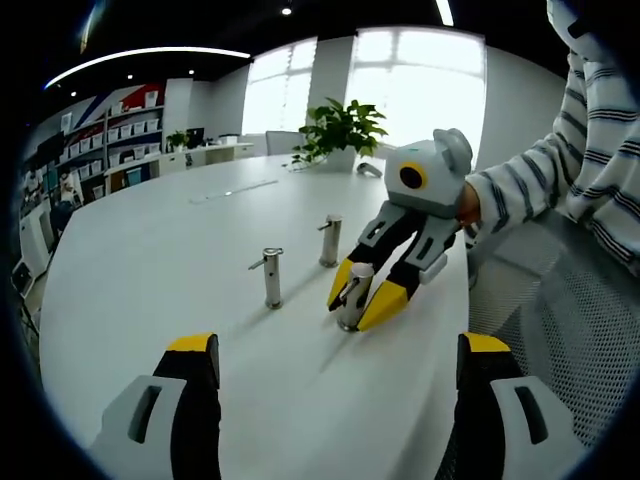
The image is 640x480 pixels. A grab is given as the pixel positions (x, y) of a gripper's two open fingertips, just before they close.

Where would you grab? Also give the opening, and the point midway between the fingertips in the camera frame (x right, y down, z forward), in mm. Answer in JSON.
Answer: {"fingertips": [[254, 272], [291, 284]], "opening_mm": 39, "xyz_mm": [-57, 30, 189]}

